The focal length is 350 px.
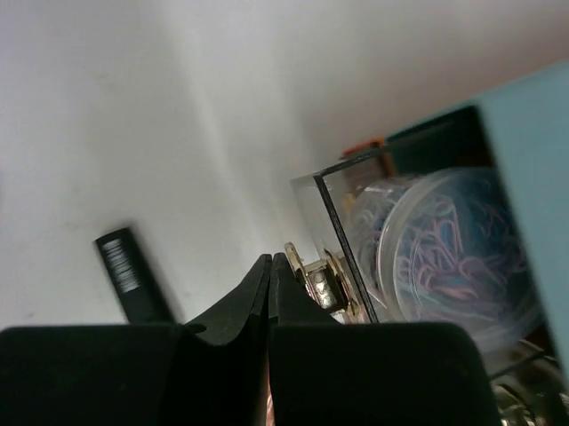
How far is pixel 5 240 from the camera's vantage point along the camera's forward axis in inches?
8.64

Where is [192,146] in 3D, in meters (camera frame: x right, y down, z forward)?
(-0.060, -0.044, 0.225)

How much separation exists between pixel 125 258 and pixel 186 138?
8.4cm

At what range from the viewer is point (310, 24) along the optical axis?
226 mm

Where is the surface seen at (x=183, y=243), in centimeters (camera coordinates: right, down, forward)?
(-6.7, 1.8, 23.0)

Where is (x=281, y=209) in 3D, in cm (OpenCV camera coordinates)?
(-0.3, -0.4, 23.4)

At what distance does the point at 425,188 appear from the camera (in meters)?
0.124

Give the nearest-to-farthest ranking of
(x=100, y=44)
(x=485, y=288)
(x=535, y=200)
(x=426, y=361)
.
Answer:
(x=426, y=361) < (x=535, y=200) < (x=485, y=288) < (x=100, y=44)

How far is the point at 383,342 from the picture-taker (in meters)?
0.032

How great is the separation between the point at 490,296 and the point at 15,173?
0.868 feet

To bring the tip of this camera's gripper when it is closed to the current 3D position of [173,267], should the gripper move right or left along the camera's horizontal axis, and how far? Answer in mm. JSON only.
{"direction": "left", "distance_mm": 69}

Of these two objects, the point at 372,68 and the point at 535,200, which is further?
the point at 372,68

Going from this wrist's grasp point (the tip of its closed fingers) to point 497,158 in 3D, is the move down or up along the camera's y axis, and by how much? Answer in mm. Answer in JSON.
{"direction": "up", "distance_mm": 34}

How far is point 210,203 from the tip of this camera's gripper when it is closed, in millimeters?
95

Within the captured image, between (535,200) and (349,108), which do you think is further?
(349,108)

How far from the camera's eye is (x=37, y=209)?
0.220m

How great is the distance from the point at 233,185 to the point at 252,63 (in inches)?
3.12

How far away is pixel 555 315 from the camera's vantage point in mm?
96

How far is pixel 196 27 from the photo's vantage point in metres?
0.220

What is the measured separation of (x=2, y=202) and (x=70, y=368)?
0.806ft

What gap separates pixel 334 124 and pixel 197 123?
89 mm

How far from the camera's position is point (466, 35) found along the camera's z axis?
0.236 metres

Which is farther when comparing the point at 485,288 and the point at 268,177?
the point at 268,177

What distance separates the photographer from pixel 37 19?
0.212m

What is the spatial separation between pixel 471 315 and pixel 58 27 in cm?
27.1

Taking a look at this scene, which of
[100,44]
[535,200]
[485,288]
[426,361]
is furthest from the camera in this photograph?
[100,44]

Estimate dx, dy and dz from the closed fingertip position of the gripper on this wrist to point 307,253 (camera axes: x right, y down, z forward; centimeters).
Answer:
(1.9, 0.6, 8.8)
